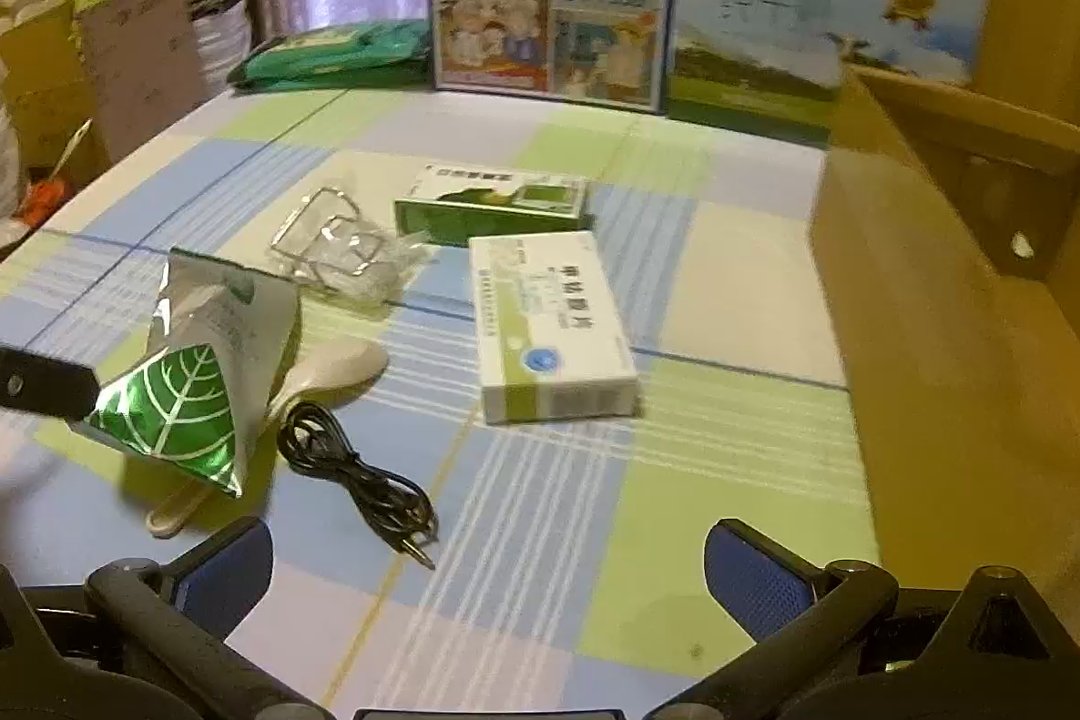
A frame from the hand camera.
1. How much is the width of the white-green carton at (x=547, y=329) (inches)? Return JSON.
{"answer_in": 2.7}
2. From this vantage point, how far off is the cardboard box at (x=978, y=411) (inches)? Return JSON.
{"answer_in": 7.1}
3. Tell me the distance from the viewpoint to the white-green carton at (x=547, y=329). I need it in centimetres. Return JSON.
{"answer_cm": 32.9}
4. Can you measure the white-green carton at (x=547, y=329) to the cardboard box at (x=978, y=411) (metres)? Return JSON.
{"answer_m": 0.200}
